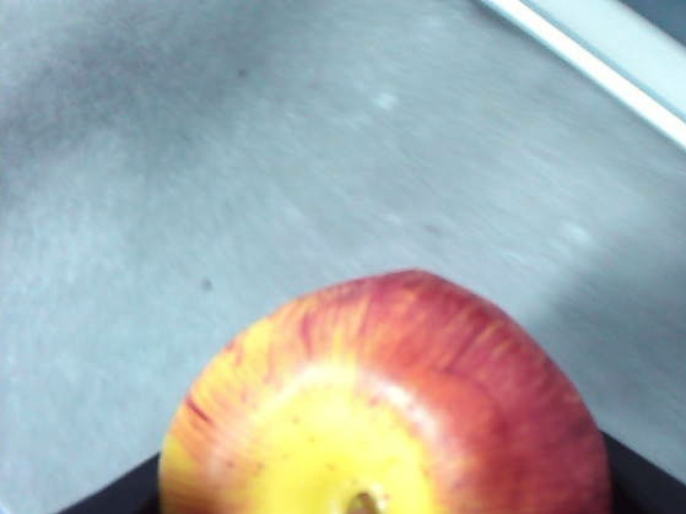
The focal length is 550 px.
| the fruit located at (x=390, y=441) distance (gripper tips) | 5.0 centimetres |
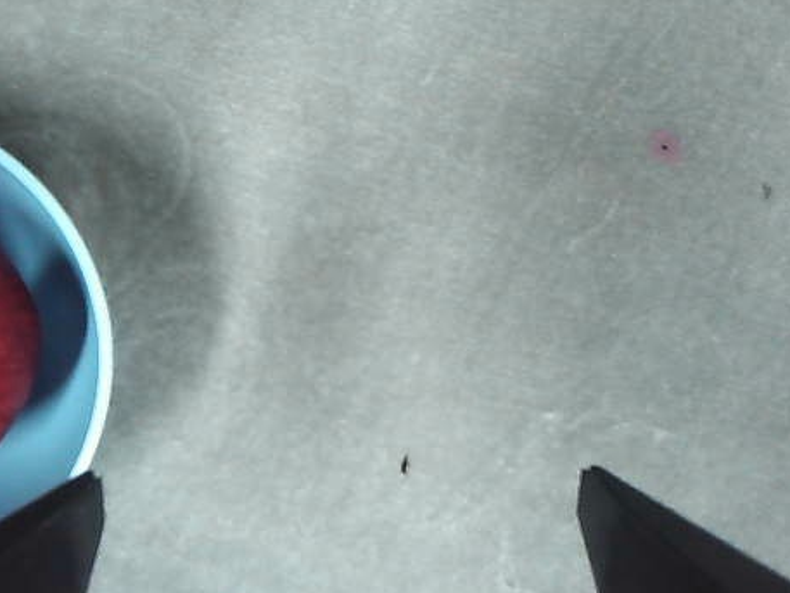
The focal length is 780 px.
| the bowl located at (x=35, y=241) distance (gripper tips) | 14.3 centimetres |
